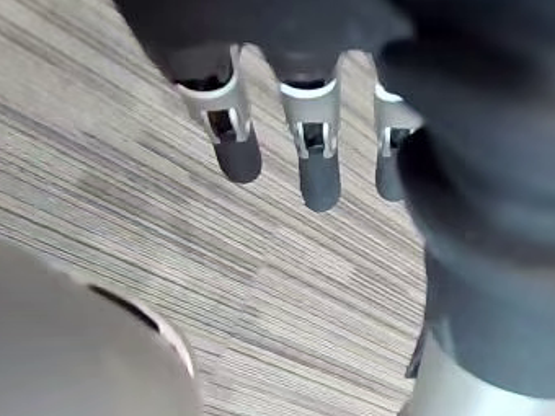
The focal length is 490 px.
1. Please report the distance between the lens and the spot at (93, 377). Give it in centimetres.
11 centimetres
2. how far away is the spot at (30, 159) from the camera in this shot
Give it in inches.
21 inches
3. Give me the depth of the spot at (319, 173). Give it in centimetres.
21 centimetres
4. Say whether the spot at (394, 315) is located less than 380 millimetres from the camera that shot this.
no
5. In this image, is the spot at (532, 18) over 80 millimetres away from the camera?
no
